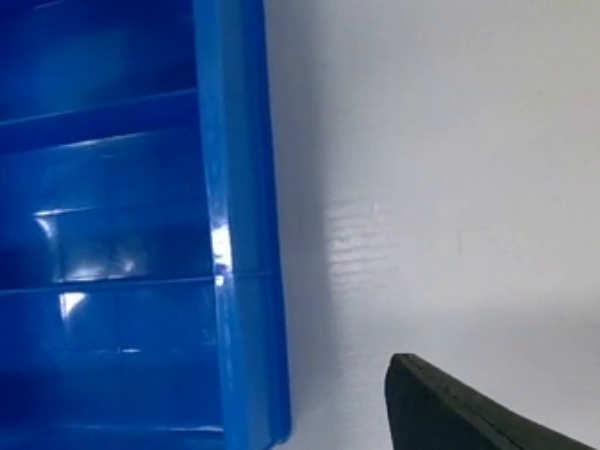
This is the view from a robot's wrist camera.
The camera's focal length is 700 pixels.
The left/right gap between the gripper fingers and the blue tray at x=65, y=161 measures 77 millimeters to the left.
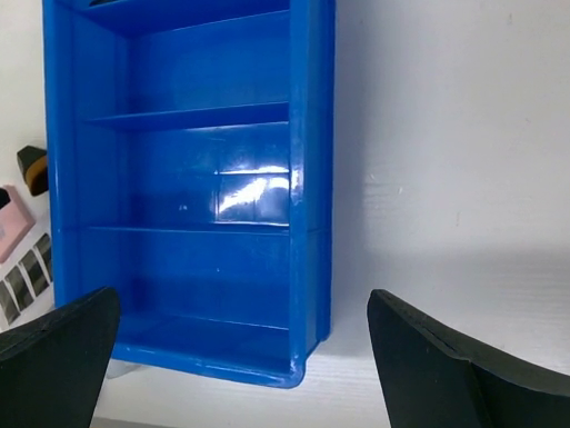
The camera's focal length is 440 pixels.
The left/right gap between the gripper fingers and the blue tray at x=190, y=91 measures 52 millimeters to the left.
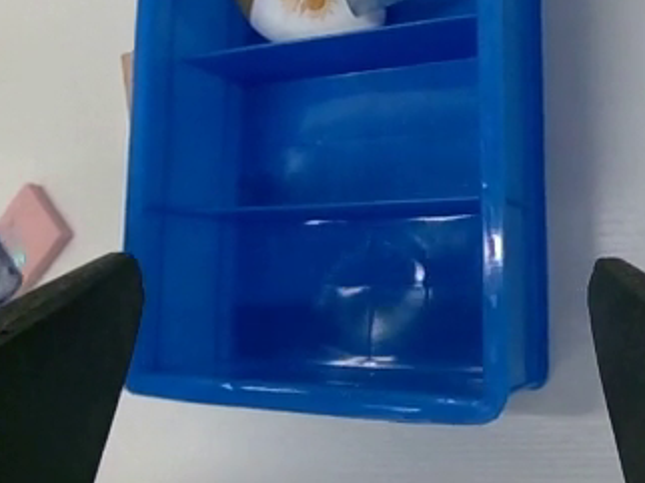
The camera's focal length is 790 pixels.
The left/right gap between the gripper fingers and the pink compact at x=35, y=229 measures 235 millimeters to the left.
